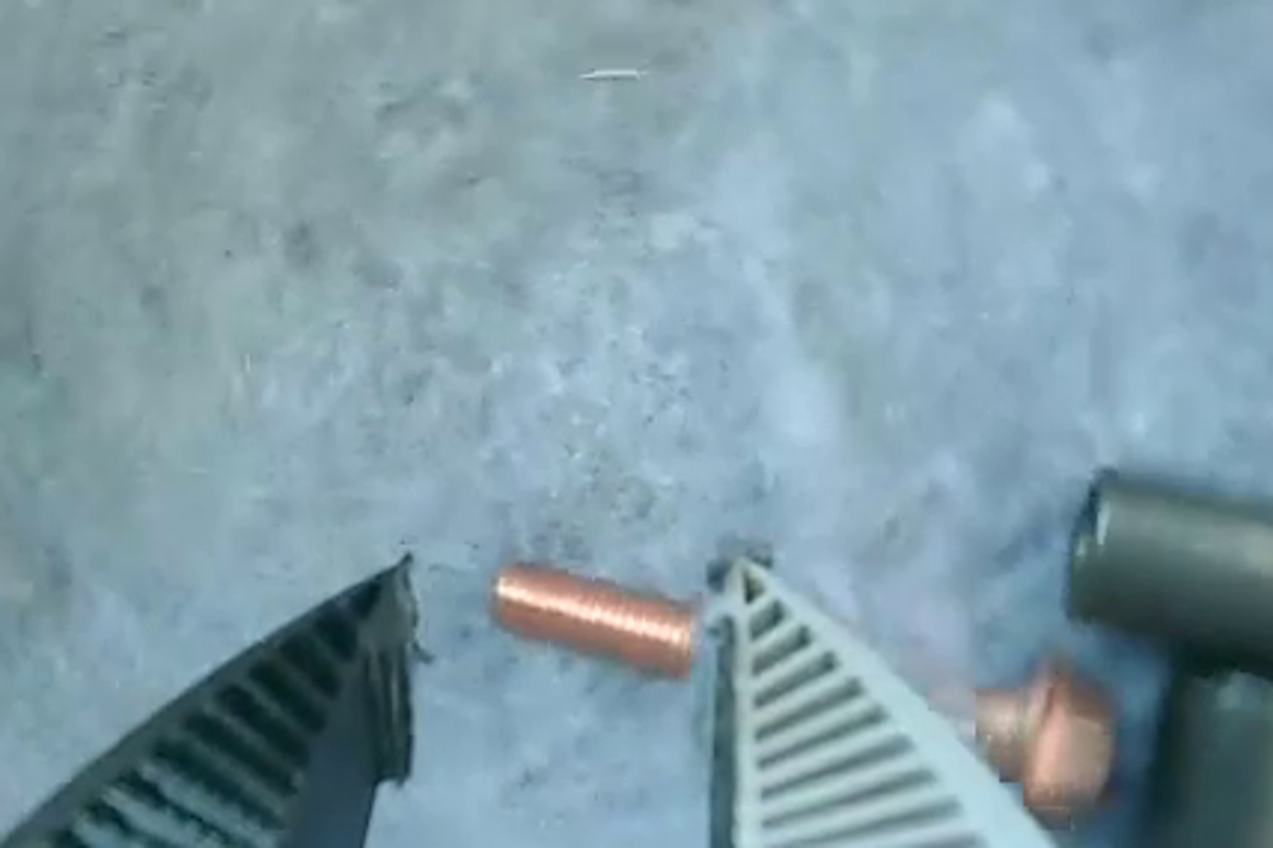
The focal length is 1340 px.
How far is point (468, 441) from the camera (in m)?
0.186
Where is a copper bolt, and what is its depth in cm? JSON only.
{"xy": [575, 611], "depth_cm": 17.4}
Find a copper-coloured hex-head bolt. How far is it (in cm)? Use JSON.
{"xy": [1042, 730], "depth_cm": 14.8}
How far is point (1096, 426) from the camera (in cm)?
15.9
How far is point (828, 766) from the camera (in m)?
0.098
